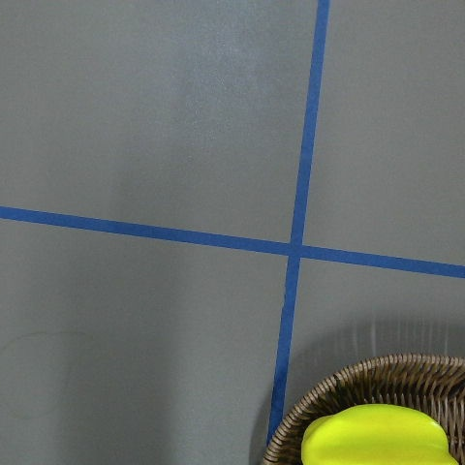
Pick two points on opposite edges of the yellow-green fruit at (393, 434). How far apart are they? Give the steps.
Actual span ≈ 9.7 cm
Opposite edges: (304, 434), (445, 434)
Span in the image = 445 - 304 = 141 px
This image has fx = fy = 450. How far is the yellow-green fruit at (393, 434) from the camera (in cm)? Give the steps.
Distance from the camera = focal length · actual span / span in the image = 450 · 9.7 / 141 = 31.0 cm
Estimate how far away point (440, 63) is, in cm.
38.0
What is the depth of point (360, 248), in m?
0.368
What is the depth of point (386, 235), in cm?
36.8
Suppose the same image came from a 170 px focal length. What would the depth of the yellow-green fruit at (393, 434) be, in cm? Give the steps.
Distance from the camera = focal length · actual span / span in the image = 170 · 9.7 / 141 = 11.7 cm
